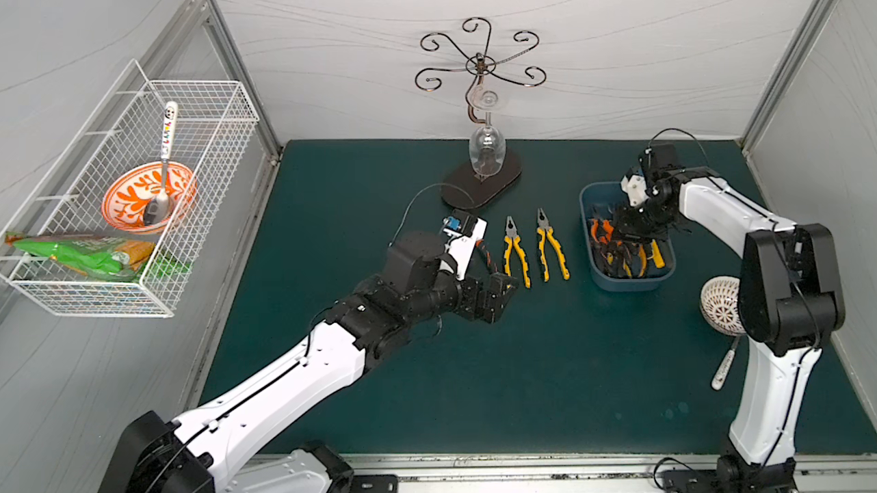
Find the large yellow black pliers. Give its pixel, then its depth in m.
(544, 230), 1.062 m
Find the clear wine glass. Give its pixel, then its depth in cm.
(487, 149), 99.4 cm
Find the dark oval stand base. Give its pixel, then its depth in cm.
(460, 188), 112.6 cm
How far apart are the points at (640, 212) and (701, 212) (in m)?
0.184
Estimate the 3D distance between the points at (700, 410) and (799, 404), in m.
0.253
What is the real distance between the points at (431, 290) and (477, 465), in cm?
36.2
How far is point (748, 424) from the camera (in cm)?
65.0
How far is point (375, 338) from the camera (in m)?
0.561
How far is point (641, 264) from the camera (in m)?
1.005
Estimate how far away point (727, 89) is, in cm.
117.0
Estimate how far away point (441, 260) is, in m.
0.618
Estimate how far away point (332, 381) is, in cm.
52.8
